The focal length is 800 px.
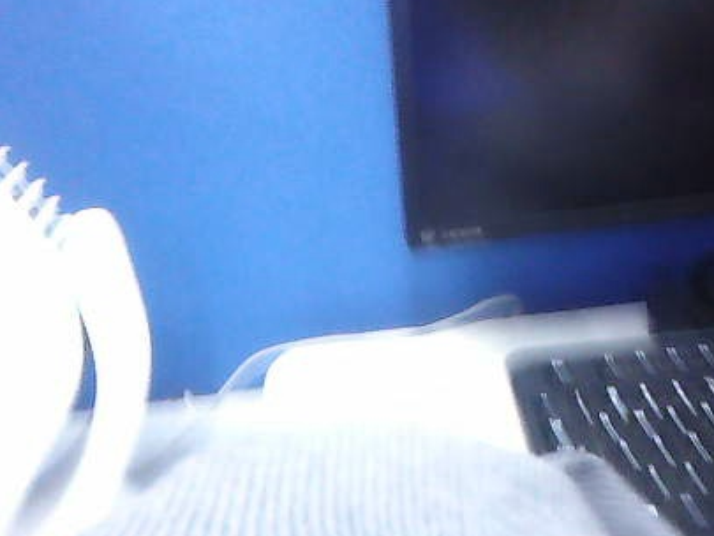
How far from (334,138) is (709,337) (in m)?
0.27

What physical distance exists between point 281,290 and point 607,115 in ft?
0.83

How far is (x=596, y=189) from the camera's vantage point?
0.39 m

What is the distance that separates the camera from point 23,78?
465mm

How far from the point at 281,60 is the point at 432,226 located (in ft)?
0.47

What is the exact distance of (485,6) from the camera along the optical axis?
13.31 inches

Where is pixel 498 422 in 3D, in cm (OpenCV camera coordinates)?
(8.5, 9.3, 47.6)

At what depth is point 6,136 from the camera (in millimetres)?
478

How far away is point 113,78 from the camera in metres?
0.47

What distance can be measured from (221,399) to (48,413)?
0.23 meters

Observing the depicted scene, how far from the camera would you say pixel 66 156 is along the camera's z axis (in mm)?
486

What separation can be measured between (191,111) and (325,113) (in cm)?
7.7

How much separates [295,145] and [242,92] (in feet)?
0.14

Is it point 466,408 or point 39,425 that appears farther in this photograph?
point 466,408

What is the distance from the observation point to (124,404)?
14.24 inches

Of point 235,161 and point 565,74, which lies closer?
point 565,74

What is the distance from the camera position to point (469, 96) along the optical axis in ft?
1.18

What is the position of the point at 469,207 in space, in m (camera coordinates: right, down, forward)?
(0.055, -0.030, 0.390)

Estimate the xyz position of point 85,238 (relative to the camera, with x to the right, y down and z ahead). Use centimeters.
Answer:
(-12.8, -1.4, 39.0)

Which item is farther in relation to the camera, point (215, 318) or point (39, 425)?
point (215, 318)

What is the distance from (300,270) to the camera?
533 mm
